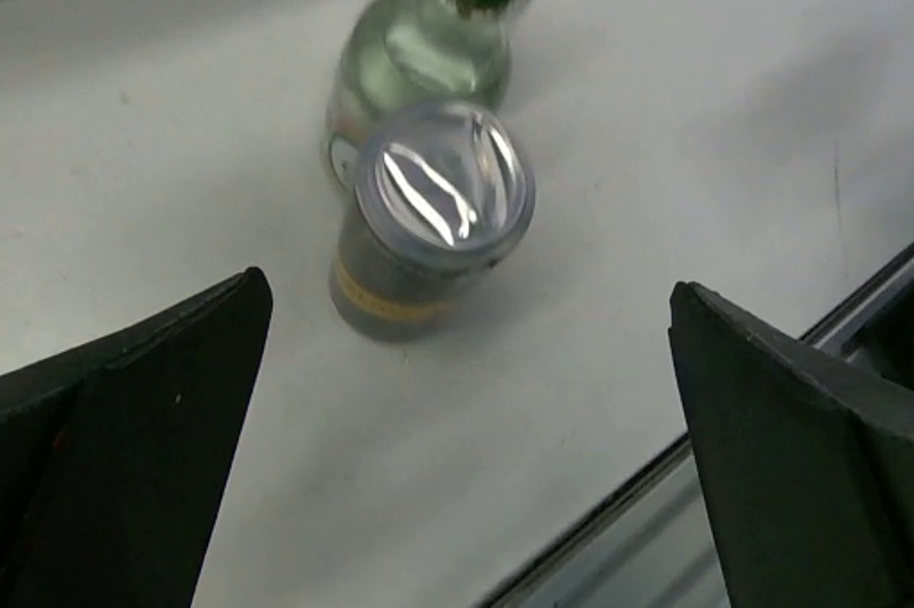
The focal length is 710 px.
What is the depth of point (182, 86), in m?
0.343
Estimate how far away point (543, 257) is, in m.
0.378
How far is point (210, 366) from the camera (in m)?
0.121
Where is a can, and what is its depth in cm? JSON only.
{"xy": [439, 210], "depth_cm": 20.8}
